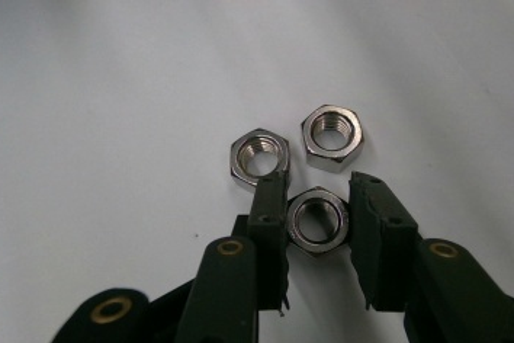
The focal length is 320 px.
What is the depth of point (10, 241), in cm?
11.7
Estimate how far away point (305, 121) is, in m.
0.106
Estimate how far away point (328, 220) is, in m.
0.095
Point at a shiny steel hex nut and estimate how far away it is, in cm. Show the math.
Position in the image: (333, 118)
Opposite edges: (333, 106), (333, 172)
Size in the image = 172 - 106 = 66 px
Actual size ≈ 2.4 cm
Depth = focal length · actual size / size in the image = 320 · 2.4 / 66 = 11.6 cm
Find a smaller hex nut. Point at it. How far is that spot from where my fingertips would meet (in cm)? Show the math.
Where the fingertips would meet: pixel (311, 192), depth ≈ 11.2 cm
Smaller hex nut: pixel (318, 202), depth ≈ 9.2 cm
Forward = object depth - fingertip depth = 9.2 - 11.2 = -2.0 cm
Right of the fingertips ≈ 0.0 cm
Down from the fingertips ≈ 0.2 cm
Distance = √(forward² + right² + down²) = √((-2.0)² + 0.0² + 0.2²) = 2.0 cm
